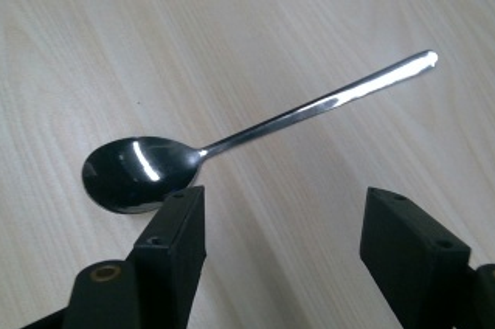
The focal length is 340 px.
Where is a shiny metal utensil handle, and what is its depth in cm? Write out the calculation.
Position in the image: (419, 64)
Edges: (202, 156), (436, 56)
Apparent span = √((436 - 202)² + (156 - 56)²) = 254 px
True span ≈ 13.5 cm
Distance from the camera = focal length · true span / apparent span = 340 · 13.5 / 254 = 18.1 cm
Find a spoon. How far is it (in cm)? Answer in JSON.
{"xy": [138, 168], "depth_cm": 14.6}
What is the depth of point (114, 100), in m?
0.165
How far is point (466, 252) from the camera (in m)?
0.068
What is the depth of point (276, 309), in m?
0.154
